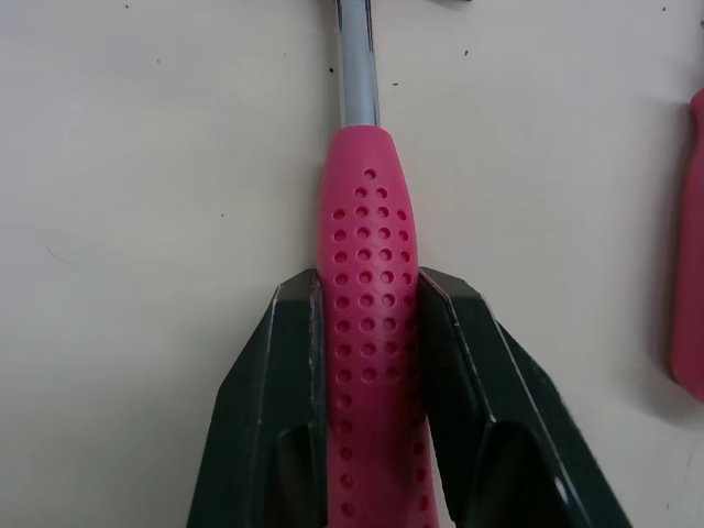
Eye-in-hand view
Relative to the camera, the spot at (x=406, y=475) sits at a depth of 7.9 centimeters.
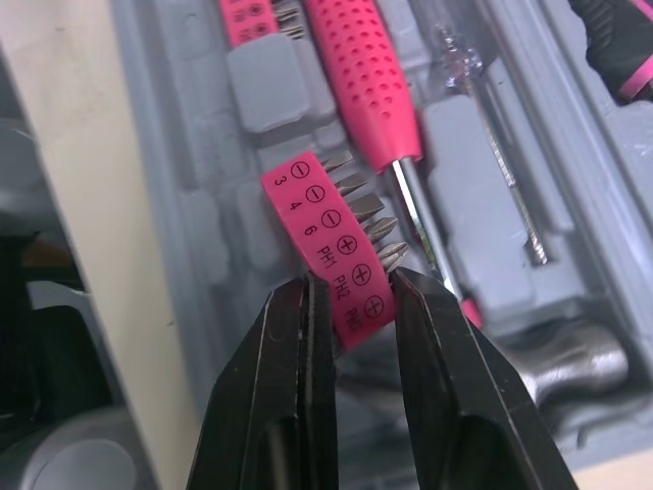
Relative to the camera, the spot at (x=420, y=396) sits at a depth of 7.0 centimeters.
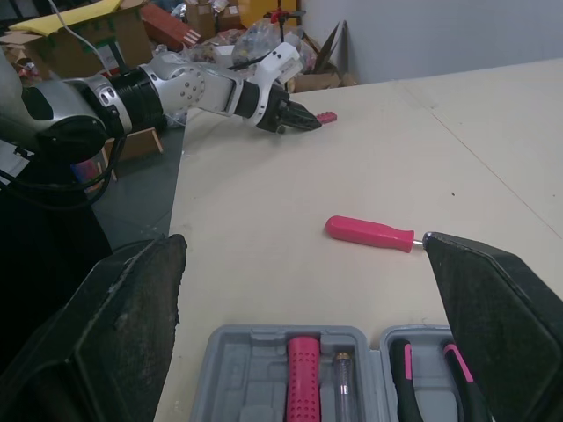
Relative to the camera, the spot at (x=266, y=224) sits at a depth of 39.7 centimeters.
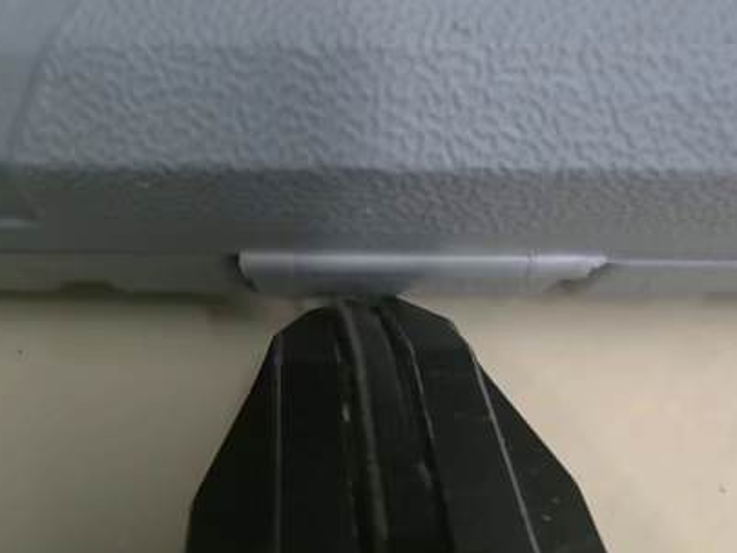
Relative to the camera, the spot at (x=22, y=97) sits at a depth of 5.9 centimeters.
